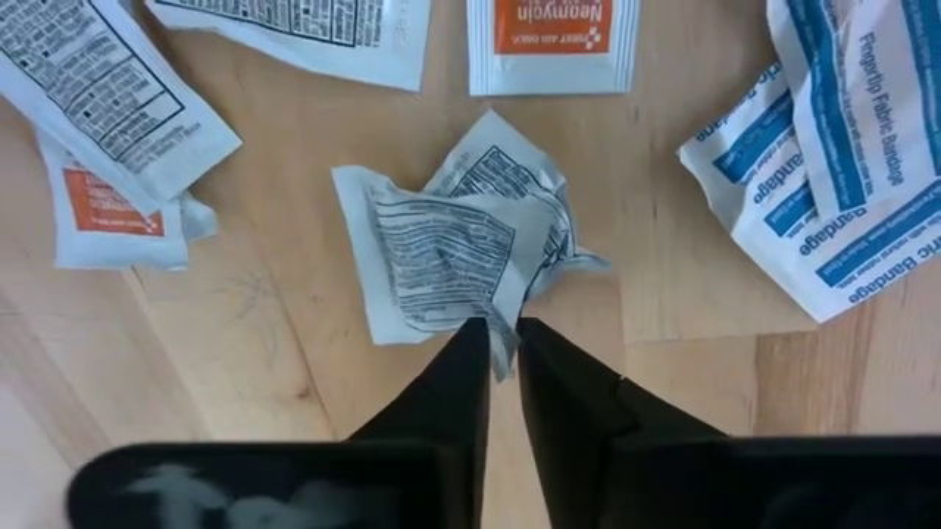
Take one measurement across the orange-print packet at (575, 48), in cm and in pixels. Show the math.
True span ≈ 3.1 cm
Edge pixels: (468, 48), (634, 48)
Span in the image = 634 - 468 = 166 px
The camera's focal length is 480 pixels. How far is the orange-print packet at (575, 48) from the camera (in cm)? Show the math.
Depth = focal length · true span / span in the image = 480 · 3.1 / 166 = 9.0 cm
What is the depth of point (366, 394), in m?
0.142
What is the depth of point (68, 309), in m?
0.143
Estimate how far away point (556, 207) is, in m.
0.101
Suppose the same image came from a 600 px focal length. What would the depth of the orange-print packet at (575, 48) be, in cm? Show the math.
Depth = focal length · true span / span in the image = 600 · 3.1 / 166 = 11.2 cm
